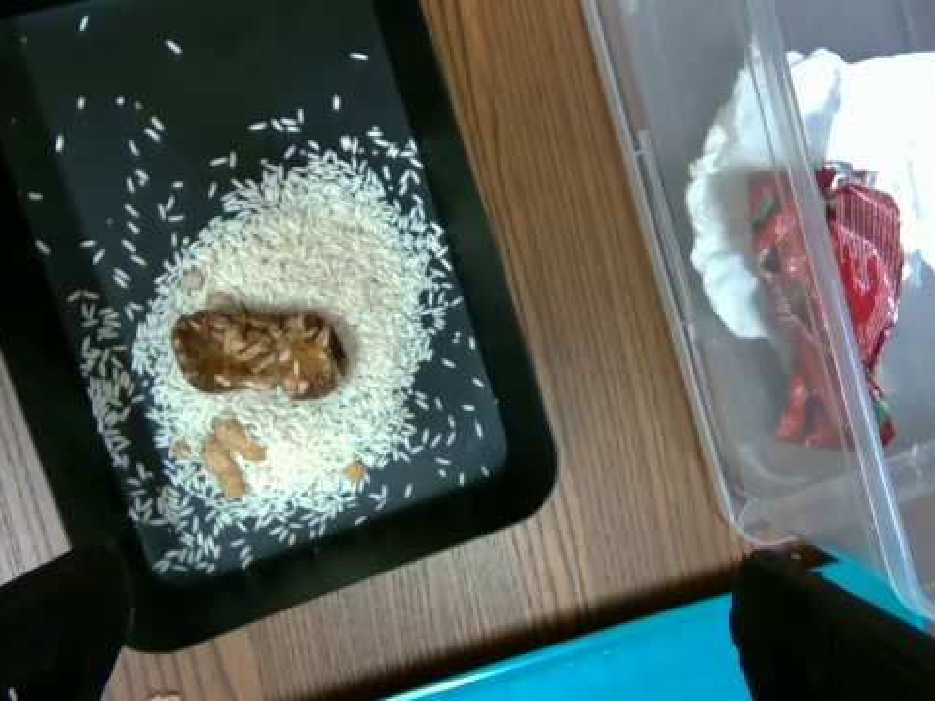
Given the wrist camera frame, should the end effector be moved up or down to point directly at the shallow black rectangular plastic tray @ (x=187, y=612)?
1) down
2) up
1
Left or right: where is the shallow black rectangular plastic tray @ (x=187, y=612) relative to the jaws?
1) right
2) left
2
